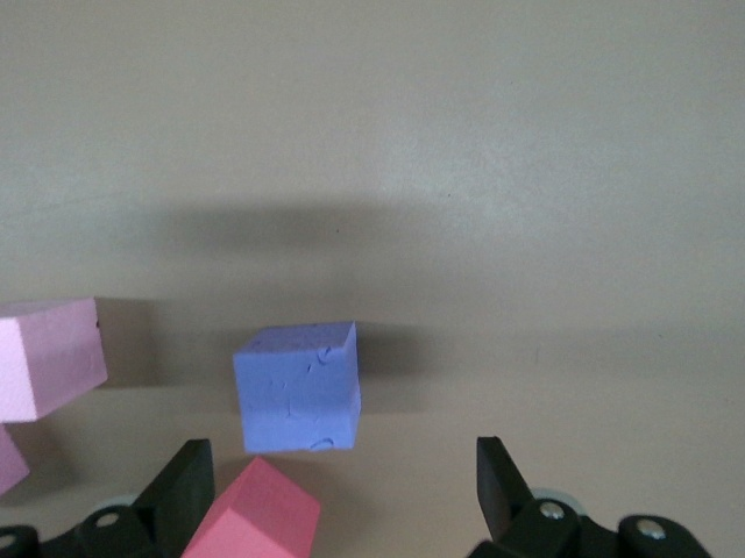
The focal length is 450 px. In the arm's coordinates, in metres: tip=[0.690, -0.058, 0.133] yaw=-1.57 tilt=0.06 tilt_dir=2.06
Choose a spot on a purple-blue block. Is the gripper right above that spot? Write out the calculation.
Purple-blue block: pixel (296, 372)
Going straight down, the gripper lands at: (367, 340)
Error right in the picture: about -0.036 m
Error up in the picture: about -0.002 m
Picture right, in the arm's axes = (cos(yaw), sin(yaw)) = (cos(-1.57), sin(-1.57)) = (0.001, -1.000)
Picture up, in the arm's axes = (-sin(yaw), cos(yaw)) = (1.000, 0.001)
Move = error right * picture right + error up * picture up = -0.036 * (0.001, -1.000) + (-0.002) * (1.000, 0.001) = (-0.002, 0.036) m
Target = tip + move = (0.690, -0.058) + (-0.002, 0.036) = (0.688, -0.022) m
Distance to move = sqrt((-0.002)^2 + 0.036^2) = 0.036 m
Lined up (within 0.02 m)? 0.036 >= 0.02, so no
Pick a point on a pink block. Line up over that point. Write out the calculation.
Pink block: pixel (52, 363)
Going straight down, the gripper lands at: (367, 340)
Error right in the picture: about -0.183 m
Error up in the picture: about -0.001 m
Picture right, in the arm's axes = (cos(yaw), sin(yaw)) = (cos(-1.57), sin(-1.57)) = (0.001, -1.000)
Picture up, in the arm's axes = (-sin(yaw), cos(yaw)) = (1.000, 0.001)
Move = error right * picture right + error up * picture up = -0.183 * (0.001, -1.000) + (-0.001) * (1.000, 0.001) = (-0.001, 0.183) m
Target = tip + move = (0.690, -0.058) + (-0.001, 0.183) = (0.689, 0.125) m
Distance to move = sqrt((-0.001)^2 + 0.183^2) = 0.183 m
Lined up before moving (within 0.02 m)? 0.183 >= 0.02, so no
